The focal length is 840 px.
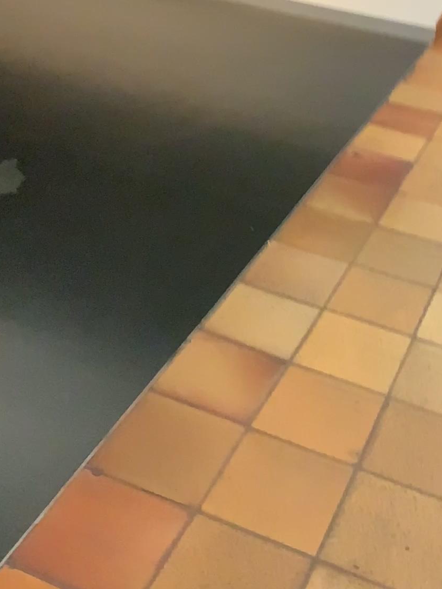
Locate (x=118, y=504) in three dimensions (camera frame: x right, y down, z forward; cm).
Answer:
(-20, 40, 168)

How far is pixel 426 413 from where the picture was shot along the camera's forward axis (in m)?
1.91

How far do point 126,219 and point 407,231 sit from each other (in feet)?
2.81

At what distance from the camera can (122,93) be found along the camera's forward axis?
329 centimetres

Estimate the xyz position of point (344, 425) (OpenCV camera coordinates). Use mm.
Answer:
(273, 290, 1876)

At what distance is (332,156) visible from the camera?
2929 mm

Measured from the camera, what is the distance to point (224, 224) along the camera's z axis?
2534mm

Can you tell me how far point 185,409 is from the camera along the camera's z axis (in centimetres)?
189

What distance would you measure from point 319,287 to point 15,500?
1.00 meters

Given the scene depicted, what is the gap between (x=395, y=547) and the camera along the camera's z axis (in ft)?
5.31

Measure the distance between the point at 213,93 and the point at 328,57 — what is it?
2.27ft

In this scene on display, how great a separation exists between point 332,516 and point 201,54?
254cm

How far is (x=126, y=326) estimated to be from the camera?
2123mm

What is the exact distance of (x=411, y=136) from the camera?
310 cm

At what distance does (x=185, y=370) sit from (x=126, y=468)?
0.33m

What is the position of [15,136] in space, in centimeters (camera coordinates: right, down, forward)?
(-71, -55, 293)

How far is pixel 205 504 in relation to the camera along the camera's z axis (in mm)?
1686
